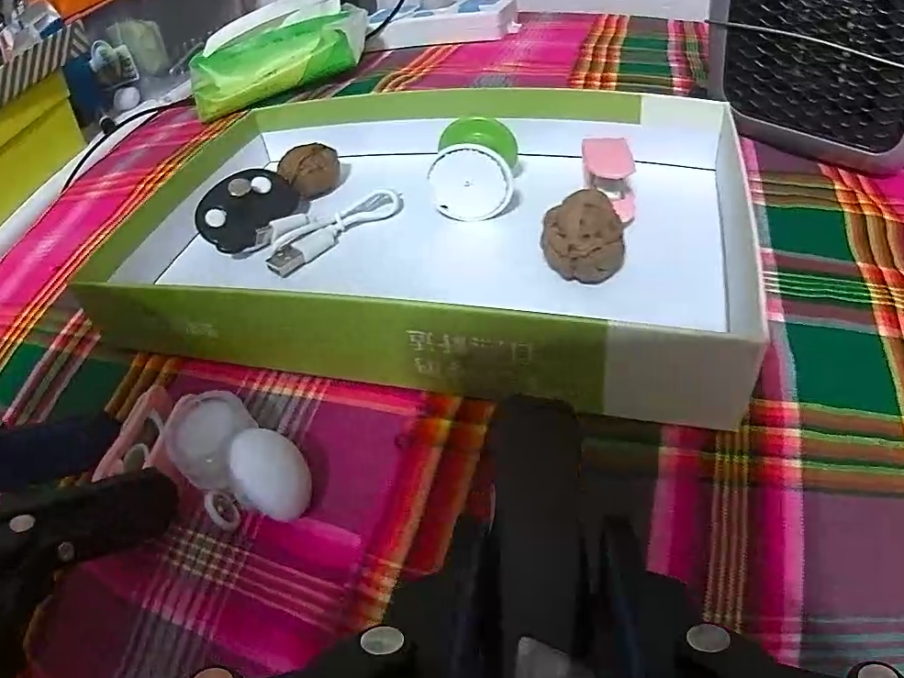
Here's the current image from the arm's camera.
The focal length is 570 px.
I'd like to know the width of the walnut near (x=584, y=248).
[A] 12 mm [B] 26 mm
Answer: B
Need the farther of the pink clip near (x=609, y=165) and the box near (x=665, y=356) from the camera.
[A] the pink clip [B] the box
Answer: A
